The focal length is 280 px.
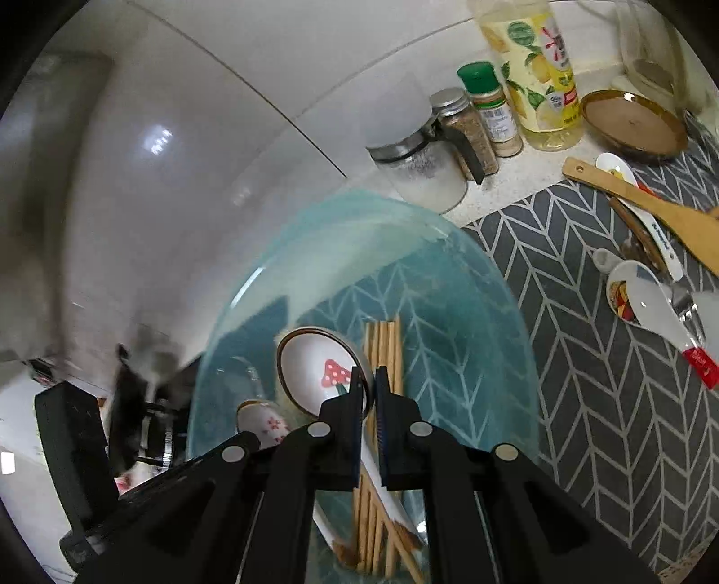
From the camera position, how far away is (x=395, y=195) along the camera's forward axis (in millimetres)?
316

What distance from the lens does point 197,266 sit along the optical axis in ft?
1.32

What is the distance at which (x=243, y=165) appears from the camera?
0.28 m

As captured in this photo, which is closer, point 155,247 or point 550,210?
point 550,210

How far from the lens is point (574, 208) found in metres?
0.18

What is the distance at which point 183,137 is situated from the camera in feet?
0.75

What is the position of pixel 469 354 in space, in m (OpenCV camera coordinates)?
(0.078, 0.036, 0.197)

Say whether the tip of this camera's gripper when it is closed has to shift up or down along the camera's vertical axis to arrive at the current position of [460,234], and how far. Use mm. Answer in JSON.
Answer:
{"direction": "up", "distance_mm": 69}

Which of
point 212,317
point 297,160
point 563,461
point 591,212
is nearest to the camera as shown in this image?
point 563,461

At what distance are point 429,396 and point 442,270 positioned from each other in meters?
0.11

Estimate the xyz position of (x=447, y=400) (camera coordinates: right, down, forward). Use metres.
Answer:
(0.060, 0.070, 0.193)

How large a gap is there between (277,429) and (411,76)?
35.3 cm

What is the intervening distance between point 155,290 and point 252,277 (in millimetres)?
379

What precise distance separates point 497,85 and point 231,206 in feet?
1.16

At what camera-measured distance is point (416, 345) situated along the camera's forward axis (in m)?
0.23

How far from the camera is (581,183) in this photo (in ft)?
0.59

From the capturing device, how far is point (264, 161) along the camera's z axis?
0.29m

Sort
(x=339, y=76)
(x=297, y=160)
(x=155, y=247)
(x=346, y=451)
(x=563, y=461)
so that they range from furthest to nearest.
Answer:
1. (x=155, y=247)
2. (x=297, y=160)
3. (x=339, y=76)
4. (x=563, y=461)
5. (x=346, y=451)

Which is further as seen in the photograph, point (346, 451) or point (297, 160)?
point (297, 160)

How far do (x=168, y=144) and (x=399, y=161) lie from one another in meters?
0.28

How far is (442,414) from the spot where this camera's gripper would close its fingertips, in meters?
0.09

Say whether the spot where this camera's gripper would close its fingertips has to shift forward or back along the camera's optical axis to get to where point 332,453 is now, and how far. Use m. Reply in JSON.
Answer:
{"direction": "back", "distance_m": 0.059}

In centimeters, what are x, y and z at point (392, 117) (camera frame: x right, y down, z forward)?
(2.2, -16.7, 20.2)

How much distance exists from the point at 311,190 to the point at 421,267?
186 millimetres

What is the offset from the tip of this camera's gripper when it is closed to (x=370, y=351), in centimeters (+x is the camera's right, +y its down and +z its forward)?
(0.1, 0.4, 11.6)

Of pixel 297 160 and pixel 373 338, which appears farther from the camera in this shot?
pixel 297 160

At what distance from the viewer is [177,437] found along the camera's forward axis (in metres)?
0.45
